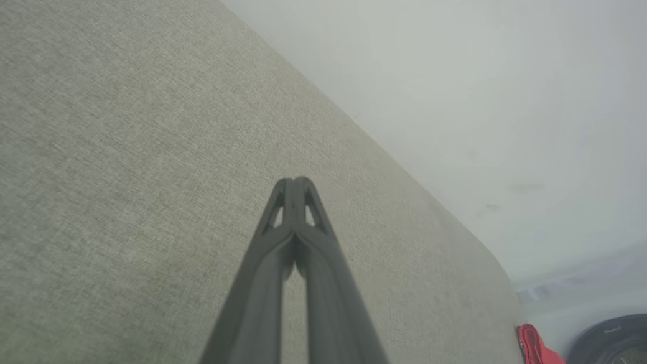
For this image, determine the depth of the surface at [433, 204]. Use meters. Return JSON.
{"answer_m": 0.49}
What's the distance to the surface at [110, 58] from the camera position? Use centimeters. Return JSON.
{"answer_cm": 20}
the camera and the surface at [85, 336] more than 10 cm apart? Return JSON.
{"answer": true}
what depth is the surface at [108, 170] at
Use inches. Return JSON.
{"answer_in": 6}
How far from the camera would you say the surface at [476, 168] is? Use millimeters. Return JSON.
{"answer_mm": 783}
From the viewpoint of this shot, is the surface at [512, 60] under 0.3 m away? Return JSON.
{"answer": false}
